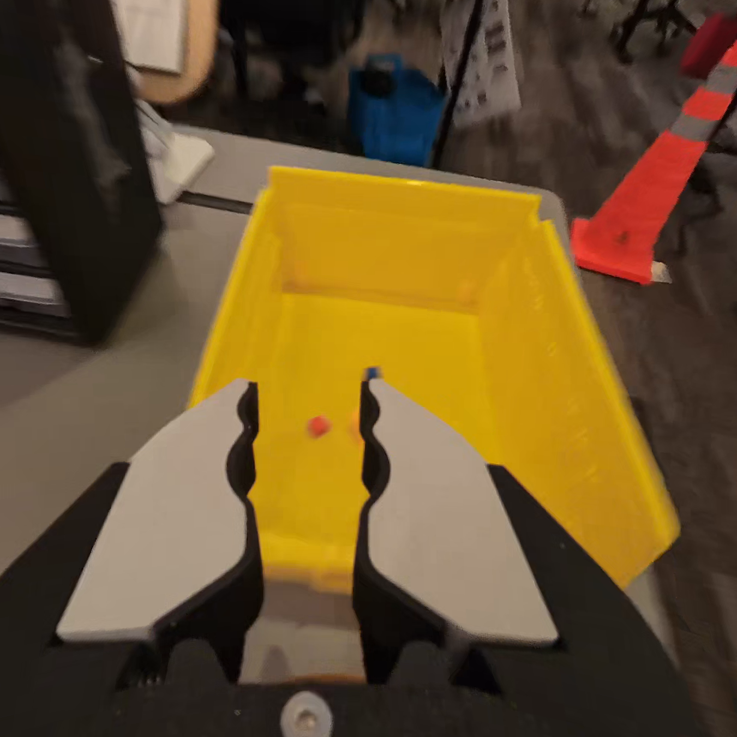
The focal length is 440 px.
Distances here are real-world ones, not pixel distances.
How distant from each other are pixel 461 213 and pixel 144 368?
0.930 ft

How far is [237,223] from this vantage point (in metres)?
0.481

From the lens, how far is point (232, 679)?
204 millimetres

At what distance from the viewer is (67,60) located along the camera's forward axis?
26.2 centimetres

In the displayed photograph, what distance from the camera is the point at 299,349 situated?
14.58 inches

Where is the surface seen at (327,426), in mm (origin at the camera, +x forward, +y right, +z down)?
(317, -32, 44)

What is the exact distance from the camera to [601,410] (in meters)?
0.244

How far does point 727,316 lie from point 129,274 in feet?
6.507

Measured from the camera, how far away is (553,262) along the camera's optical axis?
326 mm

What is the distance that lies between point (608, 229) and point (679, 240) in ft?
1.601

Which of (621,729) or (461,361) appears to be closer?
(621,729)

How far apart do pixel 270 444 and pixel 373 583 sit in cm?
24.8

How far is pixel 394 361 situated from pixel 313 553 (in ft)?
0.660

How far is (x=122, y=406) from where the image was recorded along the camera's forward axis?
305 millimetres

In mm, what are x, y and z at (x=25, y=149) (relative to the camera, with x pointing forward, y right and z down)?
(235, -191, -120)

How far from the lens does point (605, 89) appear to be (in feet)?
10.442

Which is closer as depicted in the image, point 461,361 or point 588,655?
point 588,655

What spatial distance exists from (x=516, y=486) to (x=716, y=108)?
1.876m

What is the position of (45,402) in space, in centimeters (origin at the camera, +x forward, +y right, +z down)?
(29.5, -24.0, 2.5)

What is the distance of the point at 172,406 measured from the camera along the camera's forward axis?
312 millimetres
